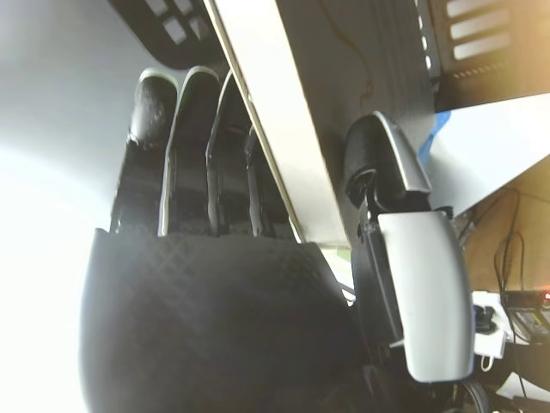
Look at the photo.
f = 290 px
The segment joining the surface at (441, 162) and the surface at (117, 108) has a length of 47.6 cm.
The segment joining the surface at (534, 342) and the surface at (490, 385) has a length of 25.3 cm.
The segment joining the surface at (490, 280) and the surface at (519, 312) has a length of 11.9 cm.
